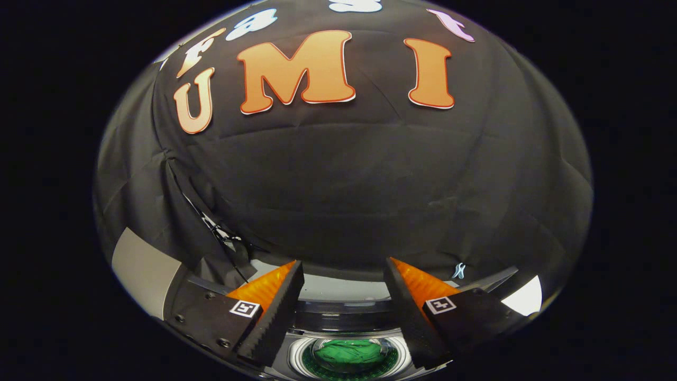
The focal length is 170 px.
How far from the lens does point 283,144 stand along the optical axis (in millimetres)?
546

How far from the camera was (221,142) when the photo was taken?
53.4 centimetres

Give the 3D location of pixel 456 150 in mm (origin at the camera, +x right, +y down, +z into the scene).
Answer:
(419, -181, 507)

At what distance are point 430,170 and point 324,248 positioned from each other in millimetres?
674

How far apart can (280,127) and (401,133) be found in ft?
1.32

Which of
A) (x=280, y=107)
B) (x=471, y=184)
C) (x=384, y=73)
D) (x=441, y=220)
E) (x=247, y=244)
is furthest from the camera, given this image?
(x=247, y=244)

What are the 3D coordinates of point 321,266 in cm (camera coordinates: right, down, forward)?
(-14.1, 54.2, 99.6)

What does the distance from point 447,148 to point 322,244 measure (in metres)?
0.76

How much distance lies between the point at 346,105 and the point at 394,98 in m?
0.16

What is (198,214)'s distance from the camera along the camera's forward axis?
0.71m

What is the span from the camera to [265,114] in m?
0.47

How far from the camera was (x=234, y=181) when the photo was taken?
65.5 cm

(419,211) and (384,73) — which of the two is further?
(419,211)

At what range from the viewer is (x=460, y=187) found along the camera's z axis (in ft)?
1.94

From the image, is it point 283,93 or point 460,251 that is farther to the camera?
point 460,251

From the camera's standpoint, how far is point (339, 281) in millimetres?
984

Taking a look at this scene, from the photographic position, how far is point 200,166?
62.2 centimetres

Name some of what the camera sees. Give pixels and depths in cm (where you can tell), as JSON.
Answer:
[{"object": "flat grey panel", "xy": [143, 269]}, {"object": "top-loading washing machine", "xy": [296, 355]}, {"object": "black cloth booth wall", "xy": [344, 185], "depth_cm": 62.5}, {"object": "crumpled green cloth garment", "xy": [350, 354]}]
